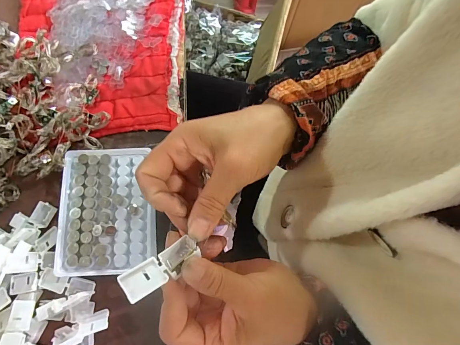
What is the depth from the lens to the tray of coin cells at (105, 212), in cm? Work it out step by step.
Edges: (104, 149), (104, 275)
Actual span parallel to the image plane ≈ 13.5 cm
Span in pixels = 275 − 149 = 126 px
Focal length ≈ 300 px
Distance from the camera = focal length × actual span / span in pixels = 300 × 13.5 / 126 = 32.1 cm
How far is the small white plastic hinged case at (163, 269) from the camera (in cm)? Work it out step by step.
Edges: (123, 291), (198, 245)
Actual span parallel to the image plane ≈ 5.8 cm
Span in pixels = √((198 − 123)² + (291 − 245)²) = 88 px
Distance from the camera = focal length × actual span / span in pixels = 300 × 5.8 / 88 = 19.8 cm
